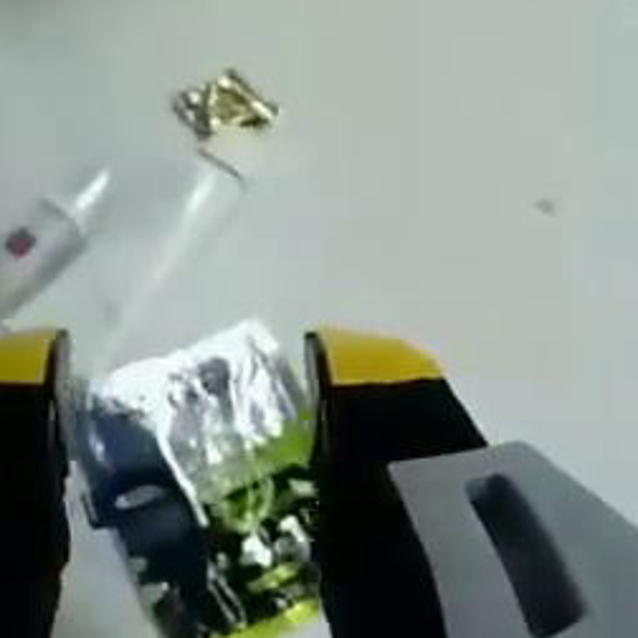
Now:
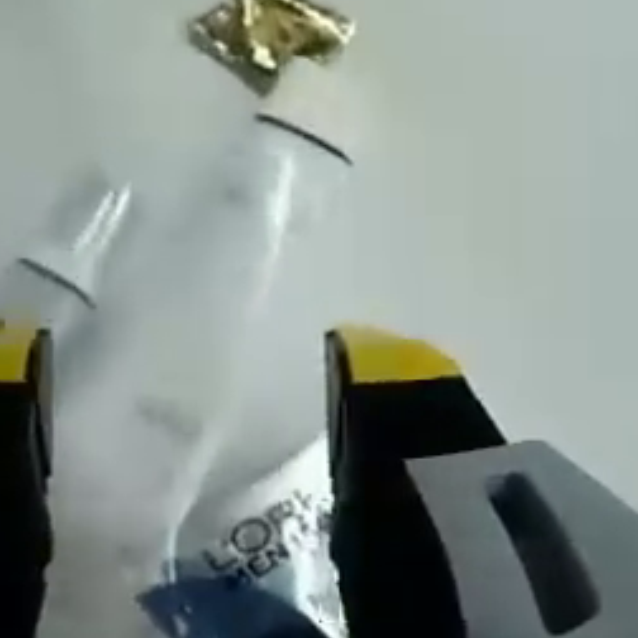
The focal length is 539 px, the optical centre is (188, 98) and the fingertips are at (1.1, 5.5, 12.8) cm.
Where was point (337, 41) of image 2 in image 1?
[268, 121]
